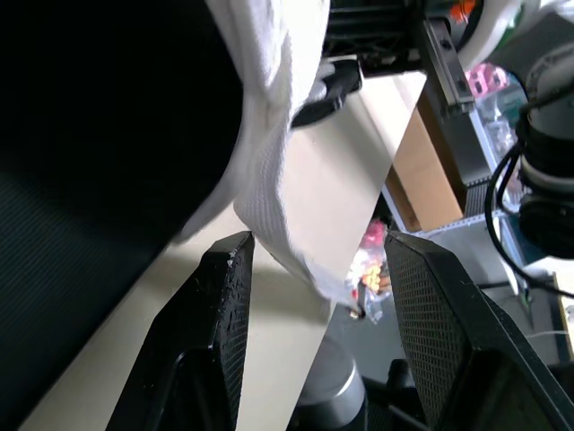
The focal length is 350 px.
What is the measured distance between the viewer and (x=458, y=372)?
0.199 feet

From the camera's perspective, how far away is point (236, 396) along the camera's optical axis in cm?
7.4

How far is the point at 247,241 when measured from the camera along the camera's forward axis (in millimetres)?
87

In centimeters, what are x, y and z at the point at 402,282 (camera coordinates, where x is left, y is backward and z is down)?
(-2.9, -9.1, 1.7)

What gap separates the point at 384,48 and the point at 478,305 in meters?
0.14

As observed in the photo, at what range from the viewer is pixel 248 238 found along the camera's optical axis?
88mm

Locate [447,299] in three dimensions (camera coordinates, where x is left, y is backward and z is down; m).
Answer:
(-0.030, -0.065, 0.015)

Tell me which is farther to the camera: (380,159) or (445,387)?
(380,159)

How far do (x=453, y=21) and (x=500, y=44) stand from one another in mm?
68

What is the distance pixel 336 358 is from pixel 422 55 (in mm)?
302

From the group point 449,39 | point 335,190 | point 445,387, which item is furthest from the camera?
point 335,190

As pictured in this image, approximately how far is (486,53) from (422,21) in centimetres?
4.1

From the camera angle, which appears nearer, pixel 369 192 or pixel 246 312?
pixel 246 312

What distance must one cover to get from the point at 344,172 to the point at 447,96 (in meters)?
0.11

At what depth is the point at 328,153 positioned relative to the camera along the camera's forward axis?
238mm

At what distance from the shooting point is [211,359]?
0.06 meters

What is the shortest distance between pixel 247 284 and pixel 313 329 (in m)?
0.09

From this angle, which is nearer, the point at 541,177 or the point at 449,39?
the point at 449,39

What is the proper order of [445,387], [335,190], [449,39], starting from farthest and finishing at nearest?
[335,190] > [449,39] > [445,387]

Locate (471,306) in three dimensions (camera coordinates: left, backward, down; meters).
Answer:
(-0.033, -0.063, 0.016)

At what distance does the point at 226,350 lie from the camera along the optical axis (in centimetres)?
6.7

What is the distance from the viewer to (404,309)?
0.09 m

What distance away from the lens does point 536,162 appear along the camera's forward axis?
10.12 inches
